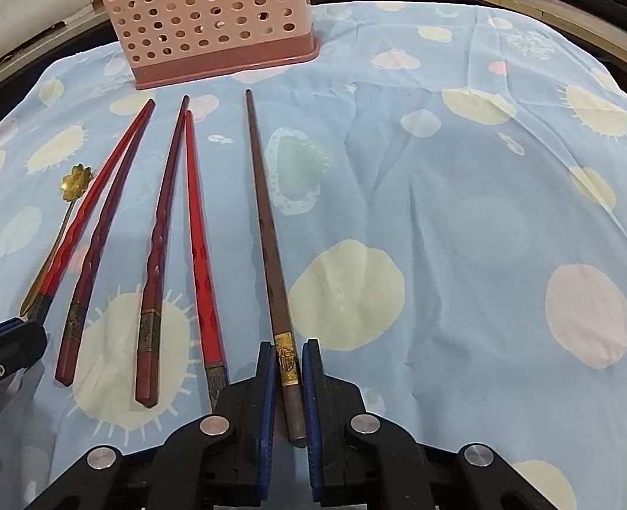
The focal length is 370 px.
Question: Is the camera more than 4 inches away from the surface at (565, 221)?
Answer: yes

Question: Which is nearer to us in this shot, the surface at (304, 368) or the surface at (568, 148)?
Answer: the surface at (304, 368)

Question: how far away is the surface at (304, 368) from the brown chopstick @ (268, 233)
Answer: 3.0 inches

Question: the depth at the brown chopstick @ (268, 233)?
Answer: 6.5 inches

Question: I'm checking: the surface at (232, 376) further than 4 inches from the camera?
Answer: yes

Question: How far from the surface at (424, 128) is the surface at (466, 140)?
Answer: 1.0 inches

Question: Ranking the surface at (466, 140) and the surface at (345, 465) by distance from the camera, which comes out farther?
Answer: the surface at (466, 140)

